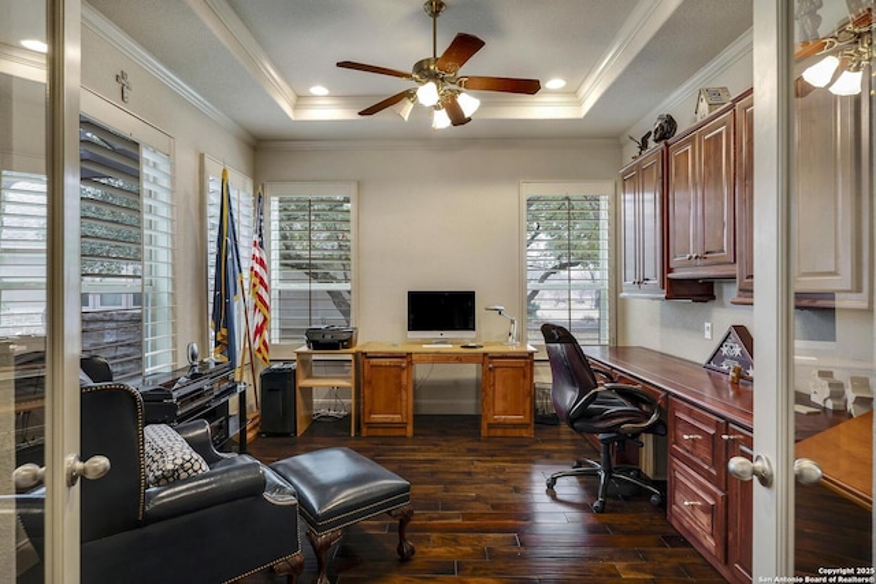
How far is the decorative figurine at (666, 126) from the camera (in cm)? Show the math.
Edge pixels: (665, 113), (665, 141)
Actual span: about 19.9 cm
Span in the image = 141 - 113 = 28 px
Focal length: about 430 px
Depth = focal length * actual span / span in the image = 430 * 19.9 / 28 = 305.6 cm
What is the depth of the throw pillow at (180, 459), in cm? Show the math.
Edge pixels: (145, 467), (209, 467)
Actual span: about 25.1 cm
Span in the image = 209 - 145 = 64 px
Depth = focal length * actual span / span in the image = 430 * 25.1 / 64 = 168.6 cm
